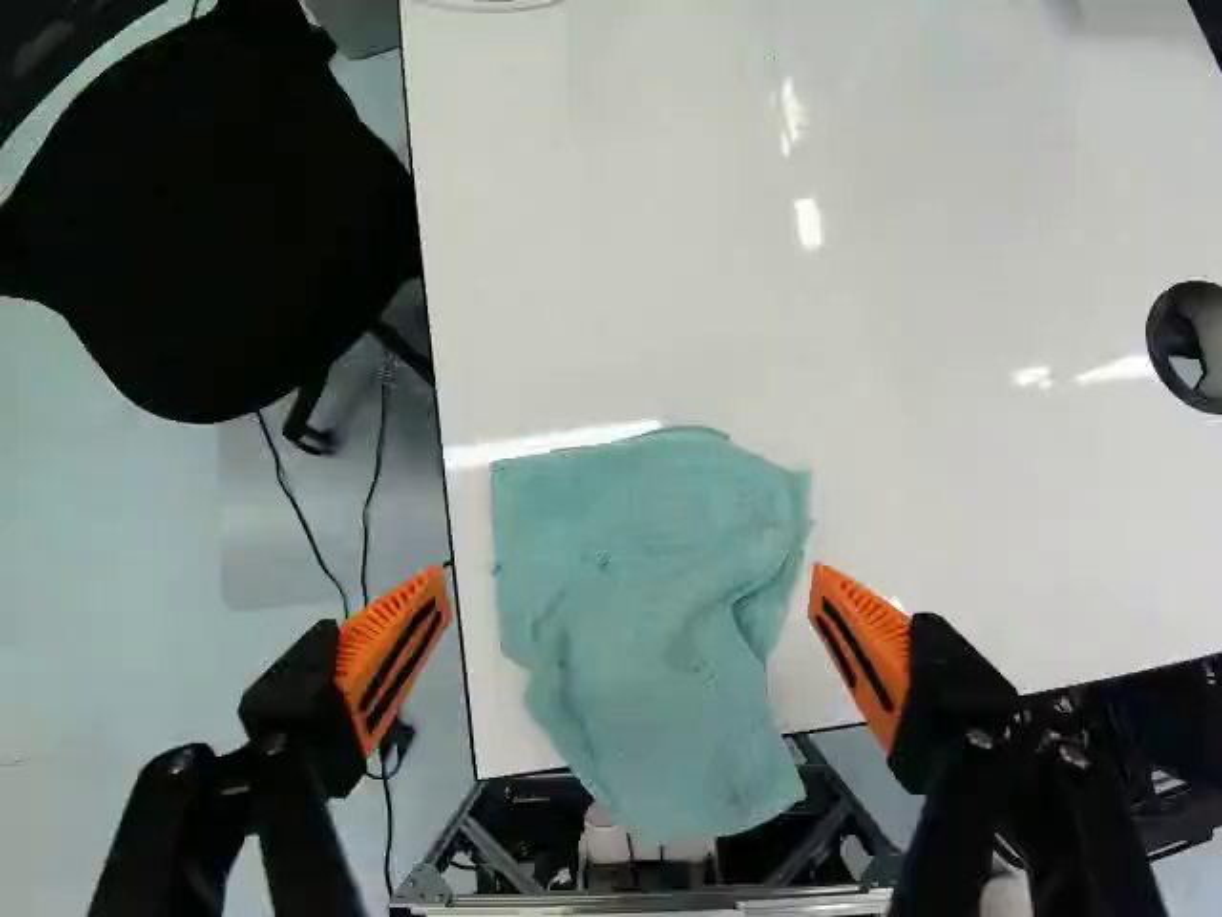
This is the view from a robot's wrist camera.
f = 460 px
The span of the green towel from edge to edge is 153 millimetres.
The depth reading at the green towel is 257 millimetres.
